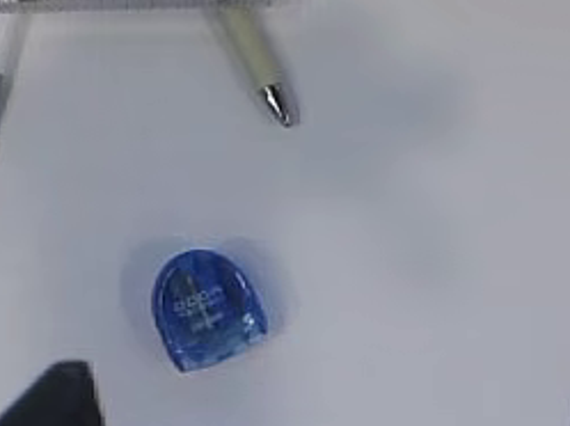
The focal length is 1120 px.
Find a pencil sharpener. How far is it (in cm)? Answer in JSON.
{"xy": [207, 305], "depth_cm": 39.9}
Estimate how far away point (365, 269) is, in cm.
41.7
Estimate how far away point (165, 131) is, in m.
0.430
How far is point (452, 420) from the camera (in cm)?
40.6
